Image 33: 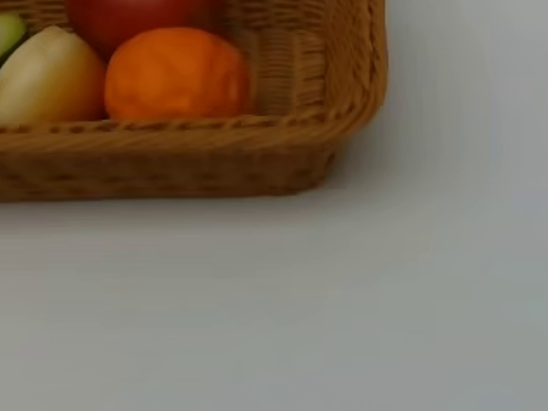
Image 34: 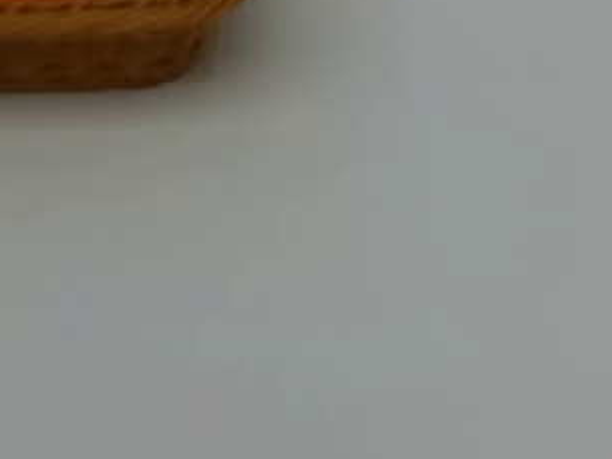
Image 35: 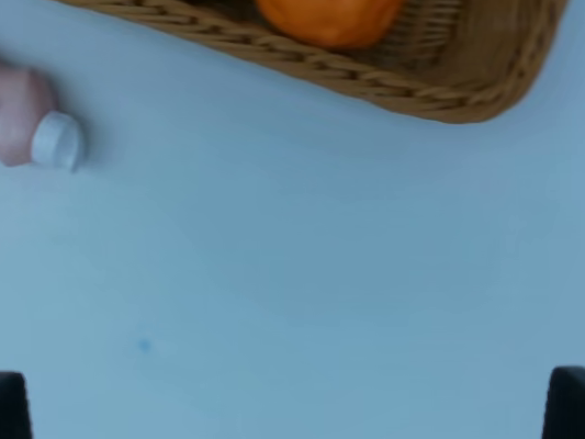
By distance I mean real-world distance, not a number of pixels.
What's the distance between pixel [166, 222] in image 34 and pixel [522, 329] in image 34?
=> Somewhere around 14.1 centimetres.
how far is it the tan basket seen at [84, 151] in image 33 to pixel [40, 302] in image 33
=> They're about 7.7 centimetres apart.
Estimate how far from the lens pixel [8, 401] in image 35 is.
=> It's 10.7 centimetres away.
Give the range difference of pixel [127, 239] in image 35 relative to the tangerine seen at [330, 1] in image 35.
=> 7.5 centimetres farther.
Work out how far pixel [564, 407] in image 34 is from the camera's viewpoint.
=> Estimated at 42.3 centimetres.
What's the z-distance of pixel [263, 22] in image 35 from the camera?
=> About 33.9 centimetres.
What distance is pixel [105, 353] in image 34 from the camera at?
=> The depth is 43.4 centimetres.
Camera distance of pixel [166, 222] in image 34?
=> Maybe 47.7 centimetres.
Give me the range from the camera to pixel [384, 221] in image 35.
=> About 36.5 centimetres from the camera.
